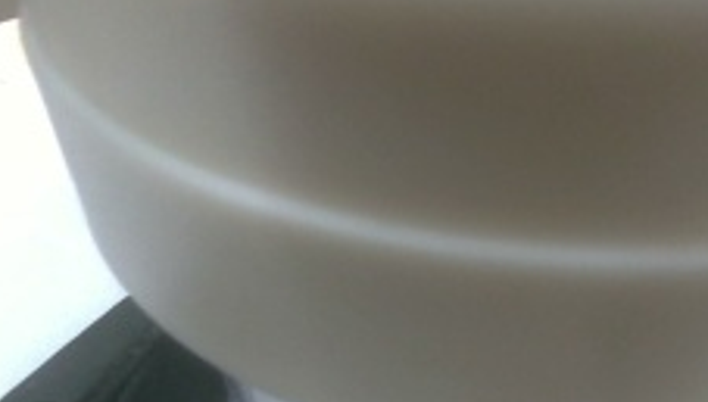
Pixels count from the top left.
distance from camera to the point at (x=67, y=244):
19 centimeters
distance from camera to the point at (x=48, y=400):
7 centimeters
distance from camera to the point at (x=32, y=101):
26 centimeters
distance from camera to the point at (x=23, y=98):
26 centimeters
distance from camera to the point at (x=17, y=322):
17 centimeters
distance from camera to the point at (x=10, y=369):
16 centimeters
